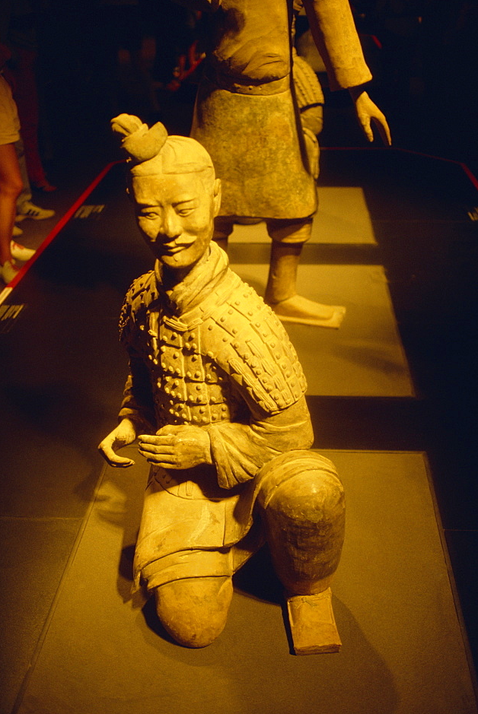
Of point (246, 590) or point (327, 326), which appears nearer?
point (246, 590)

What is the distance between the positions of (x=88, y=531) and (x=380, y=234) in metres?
2.96

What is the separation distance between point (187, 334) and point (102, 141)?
4.79 m

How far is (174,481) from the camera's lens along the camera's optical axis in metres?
2.09

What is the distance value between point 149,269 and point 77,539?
216 centimetres

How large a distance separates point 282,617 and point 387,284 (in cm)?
236

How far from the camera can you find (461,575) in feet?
7.45

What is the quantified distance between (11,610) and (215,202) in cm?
149

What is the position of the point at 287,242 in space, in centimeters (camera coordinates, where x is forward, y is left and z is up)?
(330, -24, 57)

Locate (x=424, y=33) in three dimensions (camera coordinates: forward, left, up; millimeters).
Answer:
(5467, -1516, 2646)

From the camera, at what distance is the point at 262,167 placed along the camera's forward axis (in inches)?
116

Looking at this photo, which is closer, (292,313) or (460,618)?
(460,618)

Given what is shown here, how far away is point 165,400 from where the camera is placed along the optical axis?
200 centimetres

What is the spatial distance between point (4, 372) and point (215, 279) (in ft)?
6.32

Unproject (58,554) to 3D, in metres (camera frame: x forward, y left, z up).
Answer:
(2.39, 0.65, -0.71)

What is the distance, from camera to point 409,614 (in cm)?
213

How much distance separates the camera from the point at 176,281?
182 centimetres

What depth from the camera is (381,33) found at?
5658 mm

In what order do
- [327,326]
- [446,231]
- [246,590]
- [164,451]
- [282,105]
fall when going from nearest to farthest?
[164,451] → [246,590] → [282,105] → [327,326] → [446,231]

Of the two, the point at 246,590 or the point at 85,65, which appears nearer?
the point at 246,590

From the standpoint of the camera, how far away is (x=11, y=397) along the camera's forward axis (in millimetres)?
3209

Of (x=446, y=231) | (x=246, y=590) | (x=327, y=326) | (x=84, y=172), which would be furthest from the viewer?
(x=84, y=172)

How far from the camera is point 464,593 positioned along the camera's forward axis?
221 centimetres
